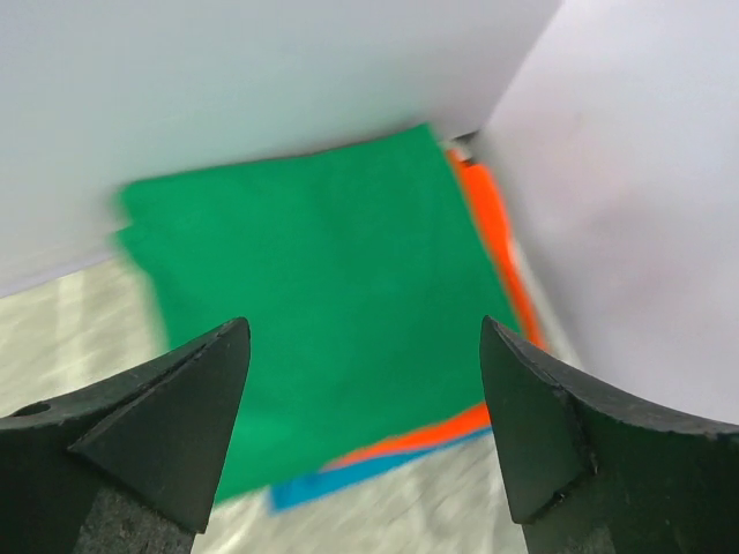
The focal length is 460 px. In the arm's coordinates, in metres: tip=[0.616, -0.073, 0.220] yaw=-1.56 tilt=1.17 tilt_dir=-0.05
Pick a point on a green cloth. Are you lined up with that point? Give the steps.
Green cloth: at (348, 253)
Where the gripper would land if lowered straight down: (342, 367)
Gap right in the picture: about 0.002 m
Gap up in the picture: about 0.074 m
Picture right, in the arm's axes = (cos(yaw), sin(yaw)) = (cos(-1.56), sin(-1.56)) = (0.011, -1.000)
Picture up, in the arm's axes = (-sin(yaw), cos(yaw)) = (1.000, 0.011)
Move = gap right * picture right + gap up * picture up = 0.002 * (0.011, -1.000) + 0.074 * (1.000, 0.011) = (0.074, -0.001) m
New position = tip + move = (0.616, -0.073) + (0.074, -0.001) = (0.690, -0.074) m
Distance to move = sqrt(0.074^2 + (-0.001)^2) = 0.074 m
Lined up (within 0.02 m)? 0.074 >= 0.02, so no
